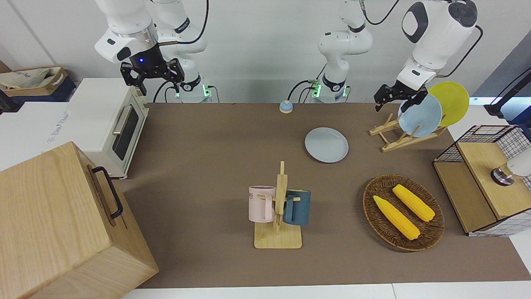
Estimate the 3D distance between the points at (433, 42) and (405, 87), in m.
0.148
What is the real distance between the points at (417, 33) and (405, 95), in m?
0.198
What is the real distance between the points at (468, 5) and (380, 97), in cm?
29.1
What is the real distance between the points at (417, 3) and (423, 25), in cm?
7.0
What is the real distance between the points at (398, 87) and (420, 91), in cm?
8.9
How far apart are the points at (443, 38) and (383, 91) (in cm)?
21.0
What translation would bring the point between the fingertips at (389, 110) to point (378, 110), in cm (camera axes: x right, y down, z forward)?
-4.6, 0.4, -1.8
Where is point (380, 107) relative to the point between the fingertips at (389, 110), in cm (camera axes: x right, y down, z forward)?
-4.4, -0.5, -3.1
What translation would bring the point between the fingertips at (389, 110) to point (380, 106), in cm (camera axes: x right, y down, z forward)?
-4.5, -0.7, -3.3
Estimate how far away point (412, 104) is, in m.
0.828
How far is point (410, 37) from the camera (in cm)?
67.2
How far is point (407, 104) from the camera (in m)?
0.842
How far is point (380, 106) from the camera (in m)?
0.836
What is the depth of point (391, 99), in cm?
80.1
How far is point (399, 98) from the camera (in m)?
0.806
